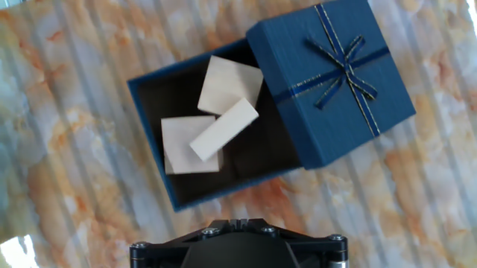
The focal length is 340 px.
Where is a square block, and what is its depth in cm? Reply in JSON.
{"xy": [234, 78], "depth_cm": 36.1}
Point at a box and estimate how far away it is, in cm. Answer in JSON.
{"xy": [305, 131], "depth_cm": 32.6}
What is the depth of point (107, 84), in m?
0.425
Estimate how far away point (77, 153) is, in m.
0.429
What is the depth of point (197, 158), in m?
0.362
